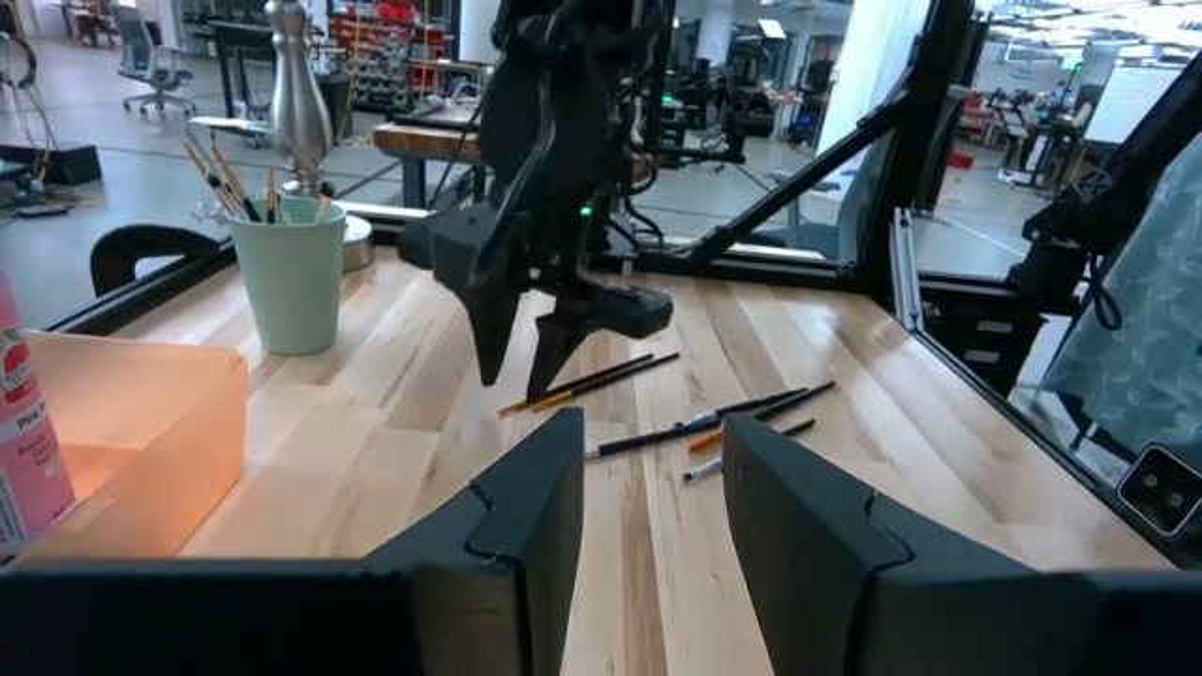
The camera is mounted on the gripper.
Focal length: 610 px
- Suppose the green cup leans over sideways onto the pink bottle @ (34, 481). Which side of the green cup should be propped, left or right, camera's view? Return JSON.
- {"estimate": "left"}
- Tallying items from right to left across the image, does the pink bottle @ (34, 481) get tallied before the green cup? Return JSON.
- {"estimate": "no"}
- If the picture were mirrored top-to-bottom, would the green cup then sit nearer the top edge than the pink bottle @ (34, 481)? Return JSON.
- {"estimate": "no"}
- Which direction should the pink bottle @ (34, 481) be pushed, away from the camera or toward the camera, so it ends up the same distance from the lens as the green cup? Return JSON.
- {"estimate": "away from the camera"}
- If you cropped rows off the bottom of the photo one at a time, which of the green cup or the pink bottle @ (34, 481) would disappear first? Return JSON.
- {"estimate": "the pink bottle"}
